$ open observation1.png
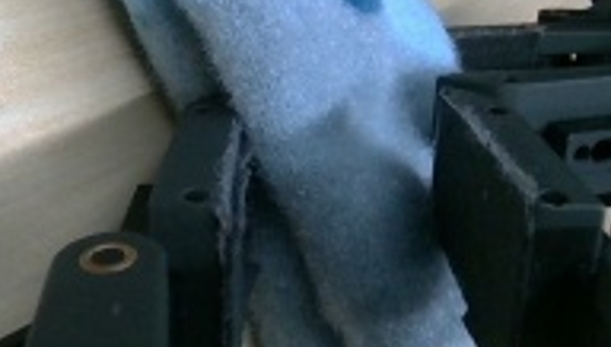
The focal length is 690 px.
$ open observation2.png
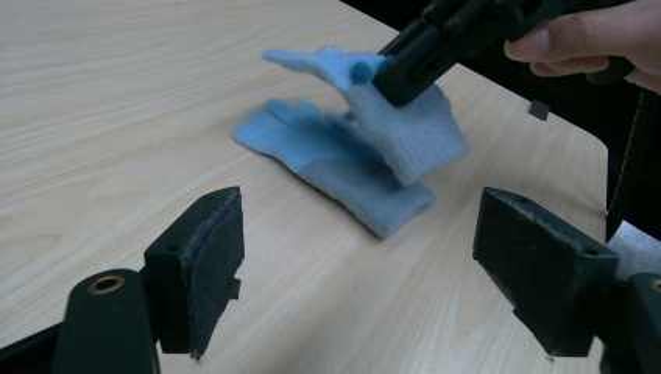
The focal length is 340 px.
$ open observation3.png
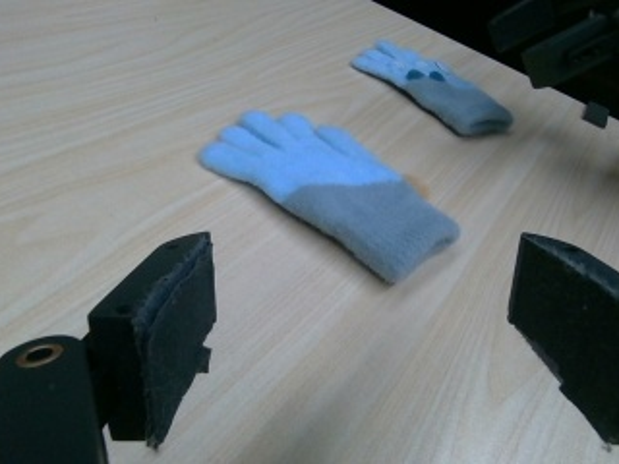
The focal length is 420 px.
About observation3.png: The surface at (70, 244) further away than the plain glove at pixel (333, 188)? nope
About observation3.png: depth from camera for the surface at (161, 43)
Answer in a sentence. In camera coordinates, the surface at (161, 43) has a depth of 301 millimeters.
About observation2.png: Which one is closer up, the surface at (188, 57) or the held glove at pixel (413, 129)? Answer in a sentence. For the surface at (188, 57) versus the held glove at pixel (413, 129), closer to the camera is the held glove at pixel (413, 129).
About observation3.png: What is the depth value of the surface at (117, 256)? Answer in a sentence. The depth of the surface at (117, 256) is 172 millimeters.
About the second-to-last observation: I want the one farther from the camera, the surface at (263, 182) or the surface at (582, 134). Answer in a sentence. Of the surface at (263, 182) and the surface at (582, 134), the more distant from the viewpoint is the surface at (582, 134).
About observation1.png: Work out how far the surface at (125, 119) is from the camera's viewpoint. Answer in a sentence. The range from the camera to the surface at (125, 119) is 102 millimeters.
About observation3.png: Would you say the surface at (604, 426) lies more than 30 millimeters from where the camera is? yep
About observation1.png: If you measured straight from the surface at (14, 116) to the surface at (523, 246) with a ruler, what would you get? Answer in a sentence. Between the surface at (14, 116) and the surface at (523, 246), the distance is 63 millimeters.
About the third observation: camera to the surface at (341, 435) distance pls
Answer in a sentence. Seen from the camera, the surface at (341, 435) lies at a depth of 140 millimeters.
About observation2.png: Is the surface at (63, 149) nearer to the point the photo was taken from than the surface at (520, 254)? nope
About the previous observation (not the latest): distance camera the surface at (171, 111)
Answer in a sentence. The surface at (171, 111) has a depth from the camera of 225 millimeters.
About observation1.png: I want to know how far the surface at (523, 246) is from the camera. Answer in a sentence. From the lens, the surface at (523, 246) is about 70 millimeters away.
